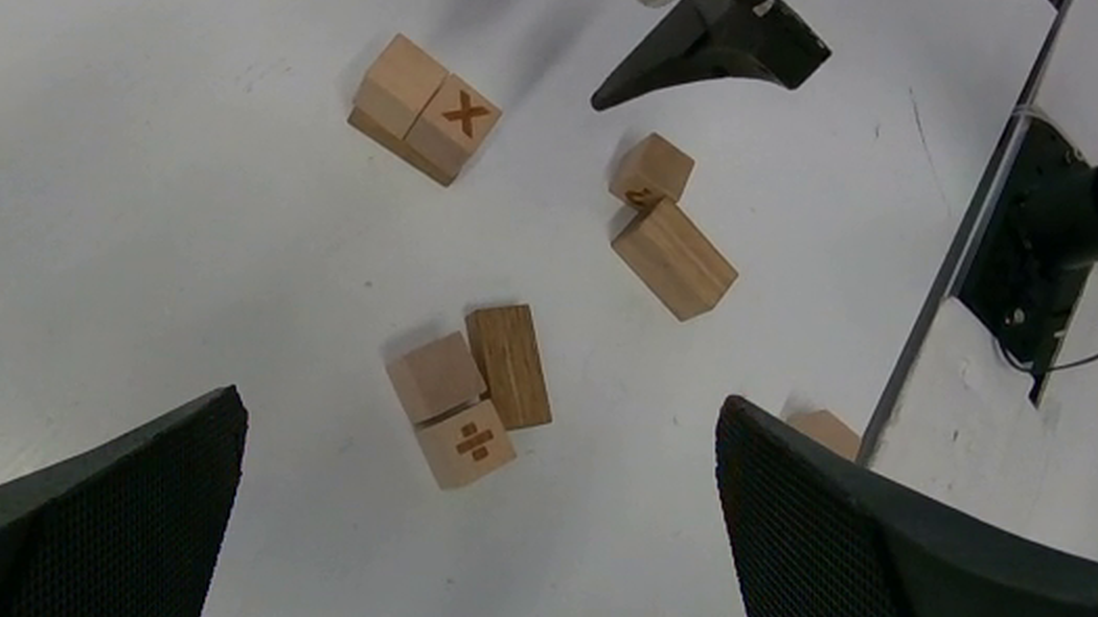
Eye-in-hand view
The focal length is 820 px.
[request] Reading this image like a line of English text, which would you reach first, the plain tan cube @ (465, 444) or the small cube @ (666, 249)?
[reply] The plain tan cube.
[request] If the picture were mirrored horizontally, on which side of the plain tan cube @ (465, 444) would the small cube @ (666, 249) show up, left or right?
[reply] Left.
